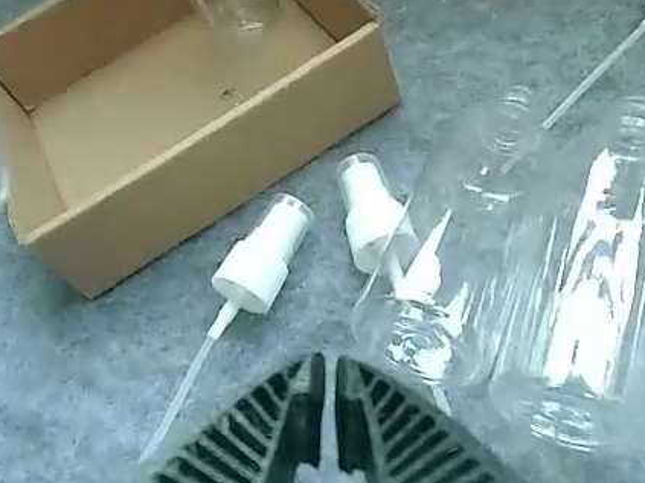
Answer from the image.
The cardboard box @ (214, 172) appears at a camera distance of 26.6 centimeters.
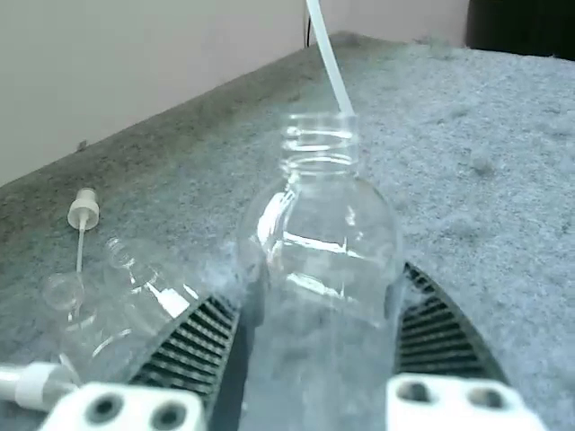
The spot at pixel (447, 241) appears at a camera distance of 28.0 centimeters.
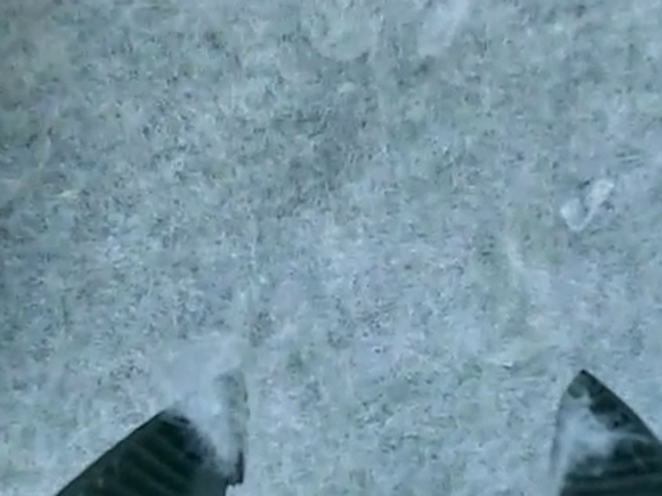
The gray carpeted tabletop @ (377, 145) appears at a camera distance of 14.8 centimeters.
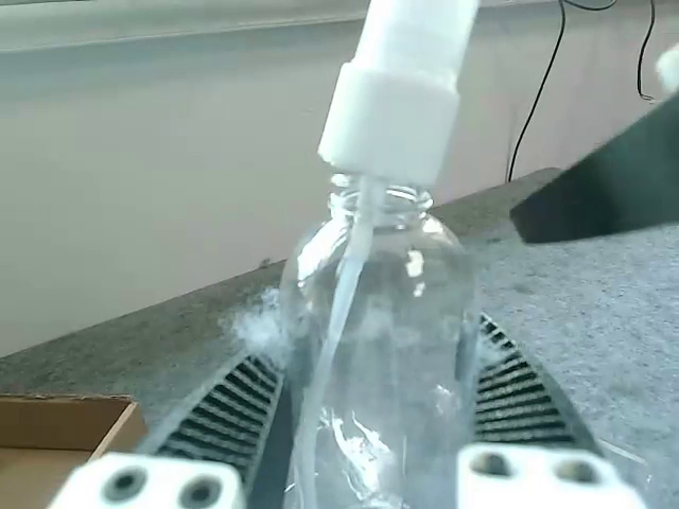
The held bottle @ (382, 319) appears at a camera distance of 9.8 centimeters.
